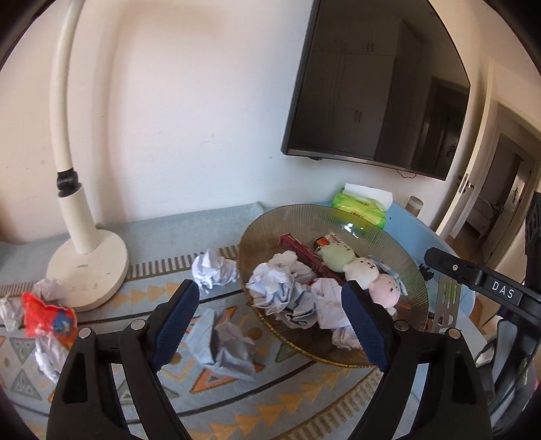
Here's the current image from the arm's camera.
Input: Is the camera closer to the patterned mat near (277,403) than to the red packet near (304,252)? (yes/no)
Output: Yes
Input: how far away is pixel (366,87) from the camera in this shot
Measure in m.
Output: 0.26 meters
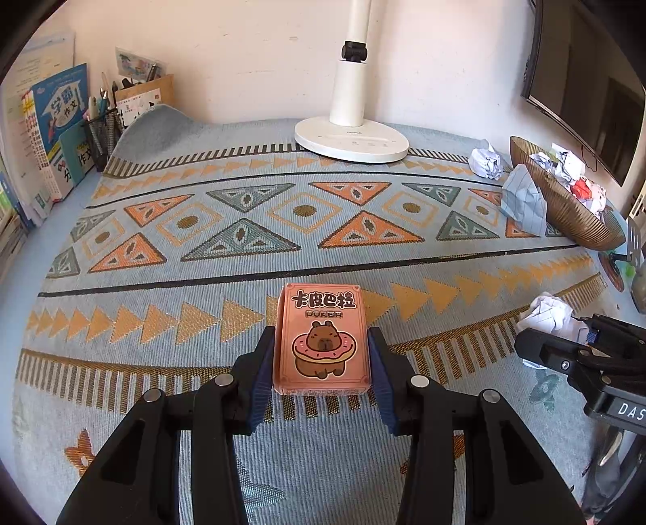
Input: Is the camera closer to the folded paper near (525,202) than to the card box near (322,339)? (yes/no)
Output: No
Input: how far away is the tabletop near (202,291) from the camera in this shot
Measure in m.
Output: 0.14 meters
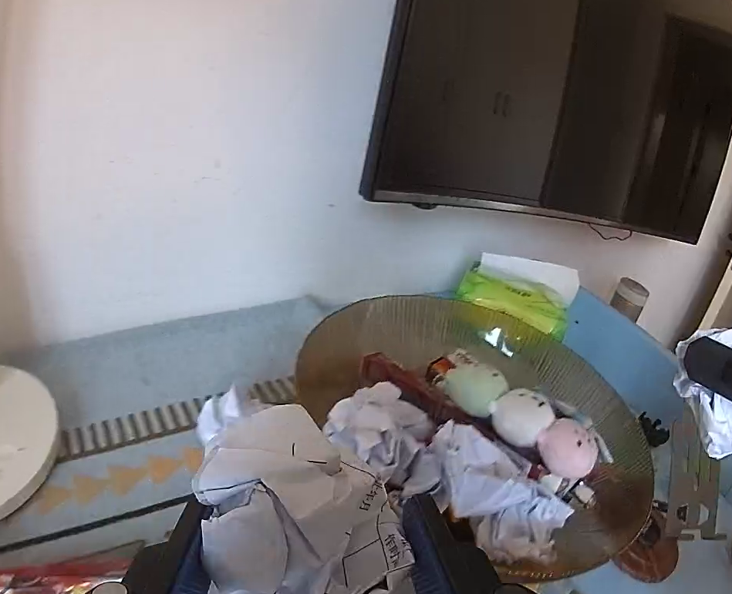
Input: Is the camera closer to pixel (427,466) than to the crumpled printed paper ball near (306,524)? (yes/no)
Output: No
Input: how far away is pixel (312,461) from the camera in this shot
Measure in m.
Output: 0.10 meters
